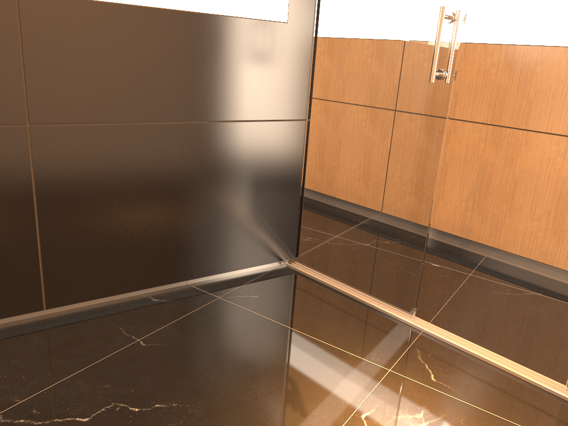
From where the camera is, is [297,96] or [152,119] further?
[297,96]

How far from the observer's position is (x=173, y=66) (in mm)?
2348

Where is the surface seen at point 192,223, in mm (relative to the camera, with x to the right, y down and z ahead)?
(-496, 58, 2657)

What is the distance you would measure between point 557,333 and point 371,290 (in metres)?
0.98

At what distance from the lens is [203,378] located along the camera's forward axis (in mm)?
2029

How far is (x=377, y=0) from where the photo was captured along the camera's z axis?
241cm

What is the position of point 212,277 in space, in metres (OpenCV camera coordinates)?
(-0.42, 0.38, 2.90)

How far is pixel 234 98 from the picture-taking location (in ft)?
8.46

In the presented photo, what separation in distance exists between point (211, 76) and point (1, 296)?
1.42 m

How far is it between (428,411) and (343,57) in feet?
5.77

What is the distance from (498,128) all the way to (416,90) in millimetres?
1242

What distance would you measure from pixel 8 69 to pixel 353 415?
193cm

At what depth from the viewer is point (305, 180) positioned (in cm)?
296

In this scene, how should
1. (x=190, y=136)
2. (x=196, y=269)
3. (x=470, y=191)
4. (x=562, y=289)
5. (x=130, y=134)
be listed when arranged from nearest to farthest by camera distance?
(x=130, y=134)
(x=190, y=136)
(x=196, y=269)
(x=562, y=289)
(x=470, y=191)

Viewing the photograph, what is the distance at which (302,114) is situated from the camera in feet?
9.35

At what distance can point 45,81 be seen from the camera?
6.77ft

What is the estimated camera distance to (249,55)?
2554 millimetres

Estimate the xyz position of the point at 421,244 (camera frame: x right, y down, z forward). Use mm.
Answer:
(689, 160, 2469)

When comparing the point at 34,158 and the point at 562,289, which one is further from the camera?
the point at 562,289

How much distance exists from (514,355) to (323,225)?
120 centimetres

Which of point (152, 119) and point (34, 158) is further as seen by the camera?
point (152, 119)

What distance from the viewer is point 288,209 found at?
3002 mm

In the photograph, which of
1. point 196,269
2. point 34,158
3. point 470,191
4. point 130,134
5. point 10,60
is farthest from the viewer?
point 470,191
